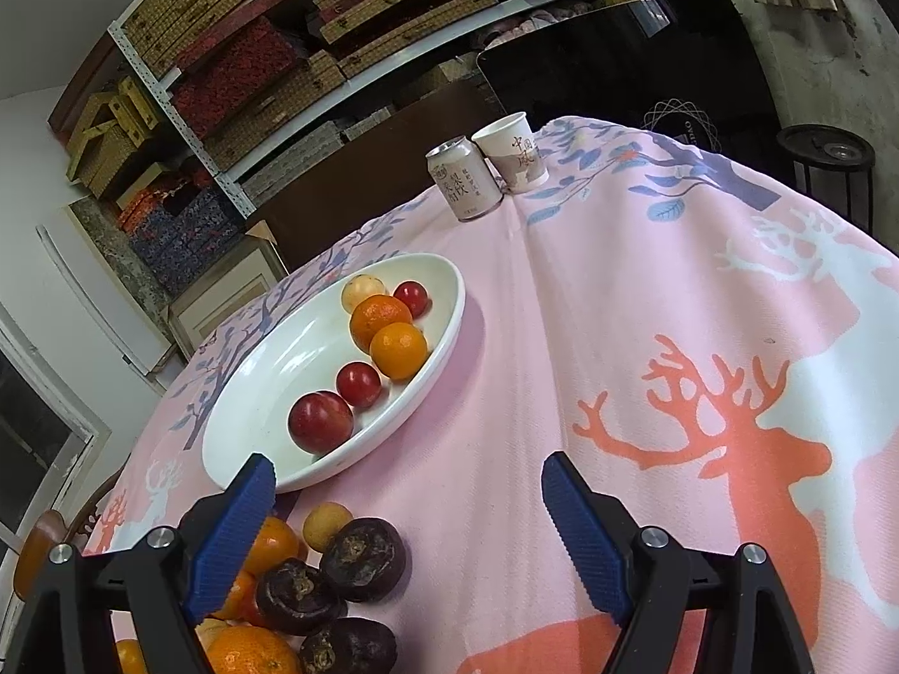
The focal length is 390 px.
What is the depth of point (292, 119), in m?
1.046
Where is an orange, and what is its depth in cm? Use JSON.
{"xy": [398, 351], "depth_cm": 24.6}
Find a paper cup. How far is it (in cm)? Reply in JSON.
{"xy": [504, 141], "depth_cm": 37.7}
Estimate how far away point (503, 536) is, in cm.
14.8
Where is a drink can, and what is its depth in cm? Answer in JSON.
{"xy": [458, 170], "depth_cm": 40.0}
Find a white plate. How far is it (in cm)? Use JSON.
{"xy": [299, 359], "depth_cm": 38.4}
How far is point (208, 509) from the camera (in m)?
0.079
